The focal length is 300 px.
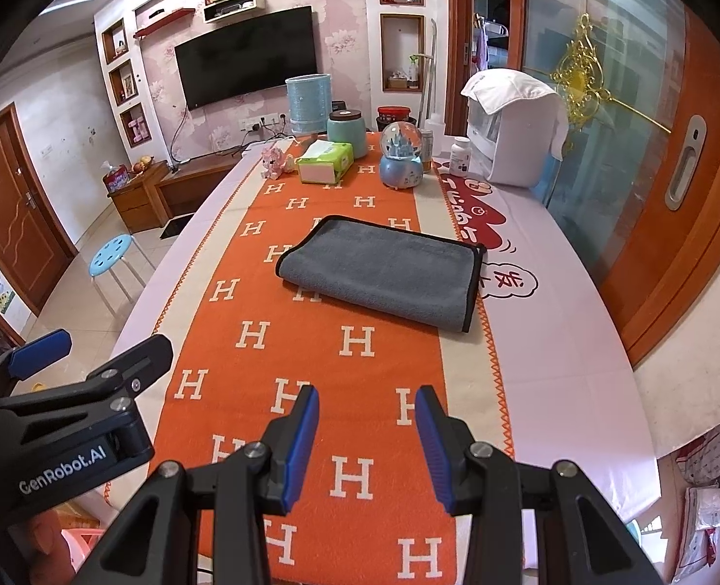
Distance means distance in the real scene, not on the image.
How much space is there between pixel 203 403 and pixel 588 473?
19.80 inches

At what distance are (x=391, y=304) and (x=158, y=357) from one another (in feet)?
1.048

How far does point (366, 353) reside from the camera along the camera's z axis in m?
0.374

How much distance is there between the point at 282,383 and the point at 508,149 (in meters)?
0.685

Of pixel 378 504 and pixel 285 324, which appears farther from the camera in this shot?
pixel 285 324

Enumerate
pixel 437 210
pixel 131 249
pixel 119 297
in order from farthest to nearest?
pixel 131 249 > pixel 119 297 > pixel 437 210

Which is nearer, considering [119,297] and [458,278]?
[458,278]

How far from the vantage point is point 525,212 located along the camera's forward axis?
1.956 feet

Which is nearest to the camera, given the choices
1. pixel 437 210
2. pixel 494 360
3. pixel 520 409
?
pixel 520 409

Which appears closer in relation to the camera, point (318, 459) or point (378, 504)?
point (378, 504)

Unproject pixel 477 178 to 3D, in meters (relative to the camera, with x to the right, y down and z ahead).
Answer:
(0.308, -0.305, 0.704)

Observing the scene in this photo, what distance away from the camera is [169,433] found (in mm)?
299

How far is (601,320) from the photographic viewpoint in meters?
0.383

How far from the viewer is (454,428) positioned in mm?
90

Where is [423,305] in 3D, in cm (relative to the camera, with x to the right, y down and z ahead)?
(8.5, 1.7, 39.0)

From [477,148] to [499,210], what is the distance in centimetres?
23.3

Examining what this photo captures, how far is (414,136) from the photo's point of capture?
0.580 m

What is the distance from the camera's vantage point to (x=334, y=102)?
73.34 inches

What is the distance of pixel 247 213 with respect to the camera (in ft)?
2.077

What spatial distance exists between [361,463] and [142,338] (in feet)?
1.354

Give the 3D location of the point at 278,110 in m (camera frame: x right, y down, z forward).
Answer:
(-0.649, -1.453, 1.977)

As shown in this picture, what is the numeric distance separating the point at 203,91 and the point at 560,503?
270.9 cm

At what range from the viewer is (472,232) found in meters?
0.542
